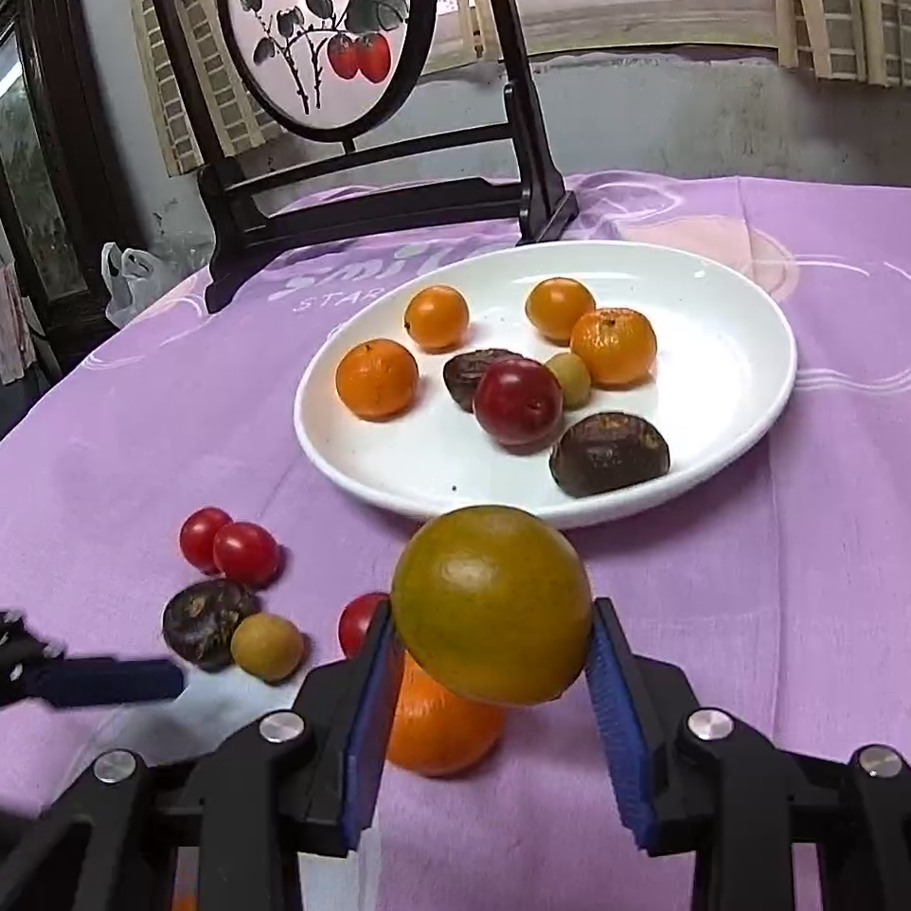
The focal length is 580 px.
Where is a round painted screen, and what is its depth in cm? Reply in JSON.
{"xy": [315, 11], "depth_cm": 36.3}
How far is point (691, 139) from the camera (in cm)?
87.6
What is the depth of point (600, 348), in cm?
27.4
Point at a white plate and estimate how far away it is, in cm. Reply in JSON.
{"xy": [724, 362], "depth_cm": 27.7}
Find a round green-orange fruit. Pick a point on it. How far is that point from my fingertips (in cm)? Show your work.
Where the fingertips would meet: at (503, 629), depth ≈ 12.9 cm
Round green-orange fruit: at (492, 604), depth ≈ 9.7 cm
Forward = object depth − fingertip depth = 9.7 − 12.9 = -3.2 cm
Right of the fingertips ≈ -0.2 cm
Down from the fingertips ≈ -1.4 cm
Distance = √(forward² + right² + down²) = √((-3.2)² + (-0.2)² + (-1.4)²) = 3.5 cm
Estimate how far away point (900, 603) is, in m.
0.164
